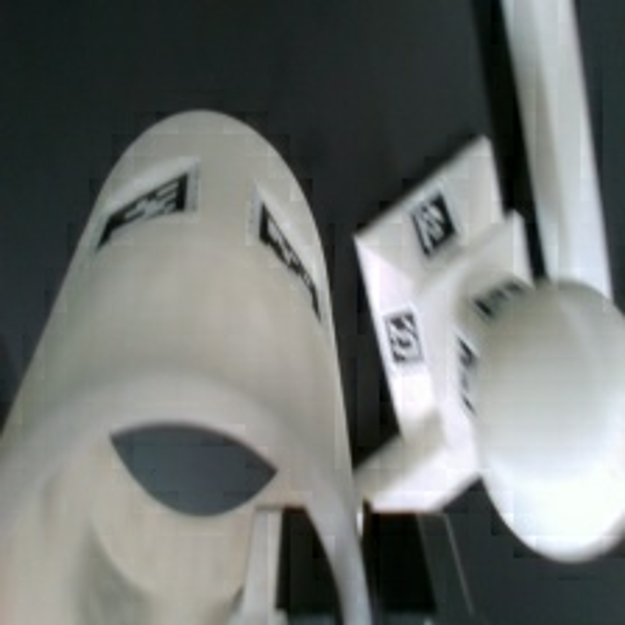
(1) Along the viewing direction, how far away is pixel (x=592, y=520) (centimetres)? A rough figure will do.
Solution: The depth is 16 centimetres.
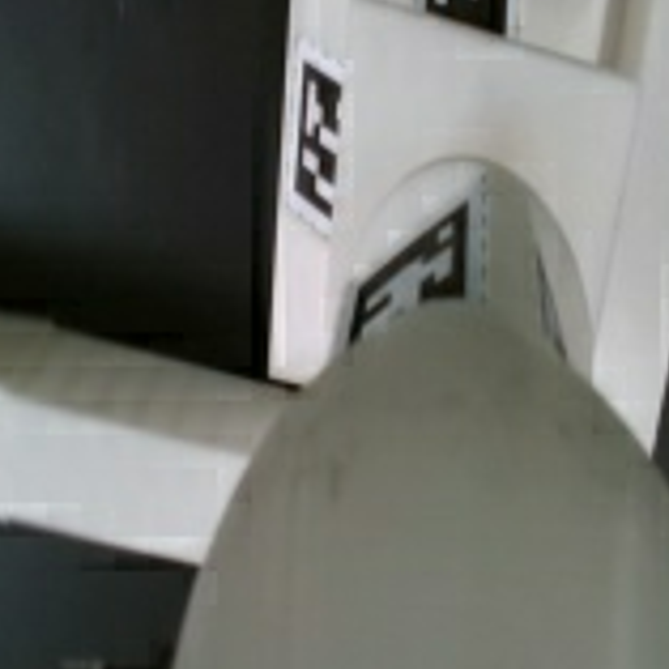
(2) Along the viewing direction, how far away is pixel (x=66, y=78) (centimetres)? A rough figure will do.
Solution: The depth is 19 centimetres.
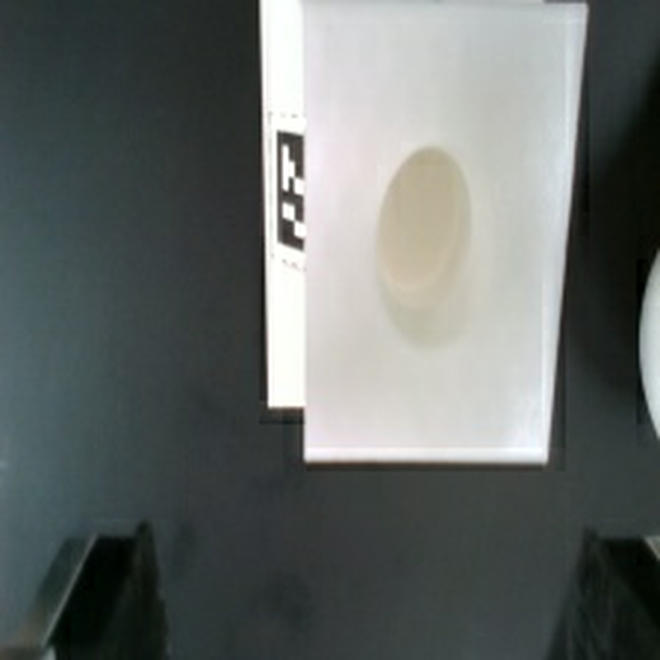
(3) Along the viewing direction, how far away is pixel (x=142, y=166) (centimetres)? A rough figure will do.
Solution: The depth is 16 centimetres.
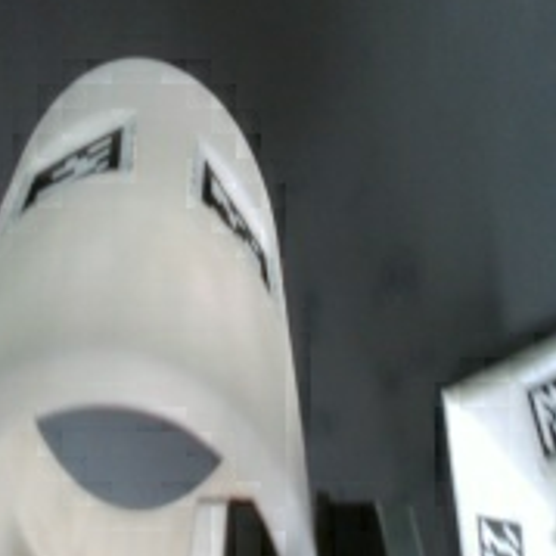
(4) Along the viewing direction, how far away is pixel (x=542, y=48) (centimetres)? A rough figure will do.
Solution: The depth is 22 centimetres.
